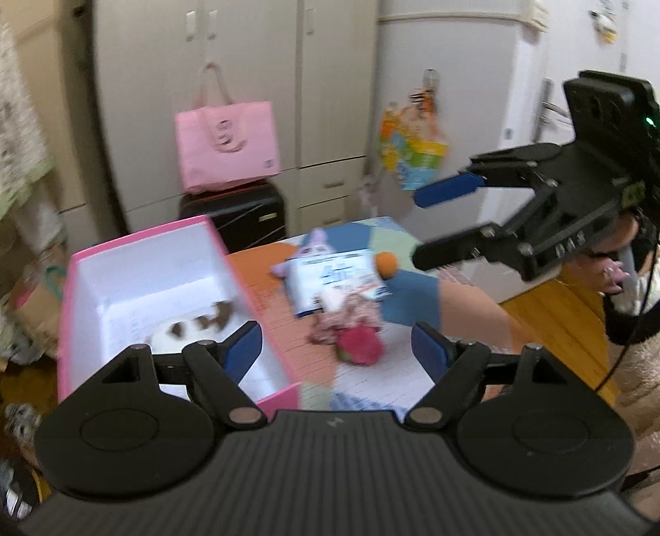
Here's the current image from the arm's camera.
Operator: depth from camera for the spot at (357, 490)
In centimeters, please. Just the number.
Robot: 3.9
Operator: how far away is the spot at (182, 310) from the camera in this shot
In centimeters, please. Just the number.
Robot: 39.0
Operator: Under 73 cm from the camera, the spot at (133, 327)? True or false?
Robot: true
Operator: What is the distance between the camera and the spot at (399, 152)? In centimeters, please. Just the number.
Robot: 100.1
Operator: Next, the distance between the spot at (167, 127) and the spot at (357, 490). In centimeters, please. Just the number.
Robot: 106.3
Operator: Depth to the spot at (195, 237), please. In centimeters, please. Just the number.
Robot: 40.0
